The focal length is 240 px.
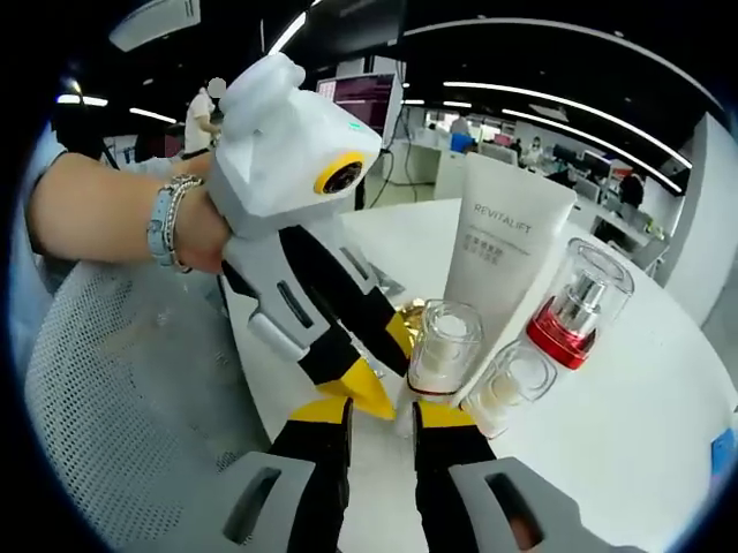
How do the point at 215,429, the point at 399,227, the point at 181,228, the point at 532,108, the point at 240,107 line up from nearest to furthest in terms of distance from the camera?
the point at 240,107, the point at 181,228, the point at 215,429, the point at 399,227, the point at 532,108

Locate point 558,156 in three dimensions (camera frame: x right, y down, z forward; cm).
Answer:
(318.7, -242.3, 311.2)

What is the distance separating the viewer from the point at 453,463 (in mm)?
54

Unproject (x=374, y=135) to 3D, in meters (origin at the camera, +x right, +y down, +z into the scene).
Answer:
(-0.005, -0.074, 0.101)

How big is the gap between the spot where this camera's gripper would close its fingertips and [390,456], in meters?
0.077

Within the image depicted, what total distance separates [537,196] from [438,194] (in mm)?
3104

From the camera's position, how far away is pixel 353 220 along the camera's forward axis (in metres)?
0.488

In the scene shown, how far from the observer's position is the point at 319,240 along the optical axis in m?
0.144

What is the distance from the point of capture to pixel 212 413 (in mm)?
154

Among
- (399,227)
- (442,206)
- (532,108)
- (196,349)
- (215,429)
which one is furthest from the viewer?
(532,108)

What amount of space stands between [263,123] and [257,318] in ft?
0.281

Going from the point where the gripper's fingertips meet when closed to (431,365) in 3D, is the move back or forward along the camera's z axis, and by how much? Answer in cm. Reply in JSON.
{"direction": "back", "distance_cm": 2.1}

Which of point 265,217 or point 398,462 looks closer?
point 265,217

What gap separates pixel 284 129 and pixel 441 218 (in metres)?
0.513

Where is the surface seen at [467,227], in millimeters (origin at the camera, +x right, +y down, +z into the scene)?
(45, -33, 123)

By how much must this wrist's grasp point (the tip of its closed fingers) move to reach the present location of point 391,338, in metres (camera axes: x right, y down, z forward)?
(-0.007, -0.024, 0.026)

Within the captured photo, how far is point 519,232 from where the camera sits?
0.104m

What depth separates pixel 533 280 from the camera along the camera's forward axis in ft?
0.357

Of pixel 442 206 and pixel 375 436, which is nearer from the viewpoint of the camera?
pixel 375 436

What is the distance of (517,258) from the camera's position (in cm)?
10.8

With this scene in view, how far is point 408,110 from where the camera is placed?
13.244 ft

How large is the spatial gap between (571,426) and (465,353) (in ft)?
0.661

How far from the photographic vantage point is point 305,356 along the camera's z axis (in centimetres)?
11.2

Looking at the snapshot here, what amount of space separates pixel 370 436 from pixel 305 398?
65mm

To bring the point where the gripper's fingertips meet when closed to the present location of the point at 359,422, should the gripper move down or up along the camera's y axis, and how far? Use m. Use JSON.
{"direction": "down", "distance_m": 0.053}

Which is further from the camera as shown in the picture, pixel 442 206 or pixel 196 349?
pixel 442 206
